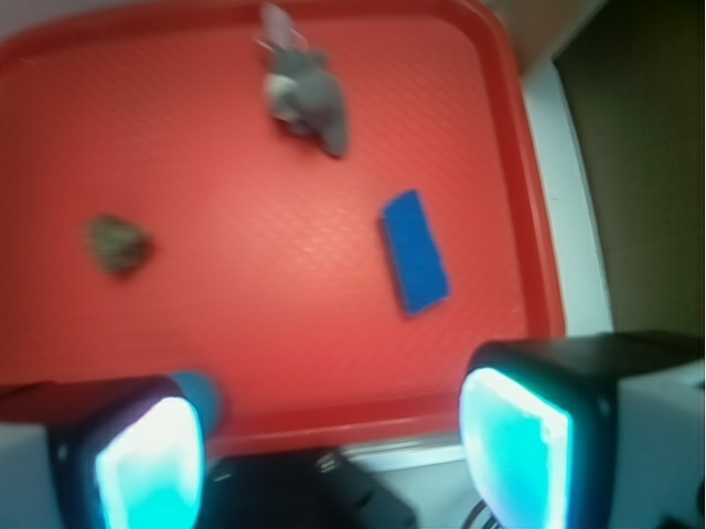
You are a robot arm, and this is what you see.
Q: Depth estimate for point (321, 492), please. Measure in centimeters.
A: It's roughly 18.0 centimeters from the lens.
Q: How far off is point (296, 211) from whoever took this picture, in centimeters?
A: About 22.3 centimeters.
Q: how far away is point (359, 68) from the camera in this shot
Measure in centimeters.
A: 23.9 centimeters from the camera.
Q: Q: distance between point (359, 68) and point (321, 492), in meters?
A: About 0.255 meters, straight-line.
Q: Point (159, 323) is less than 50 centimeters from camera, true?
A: yep
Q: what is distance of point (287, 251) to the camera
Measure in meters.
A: Roughly 0.219 meters from the viewpoint.
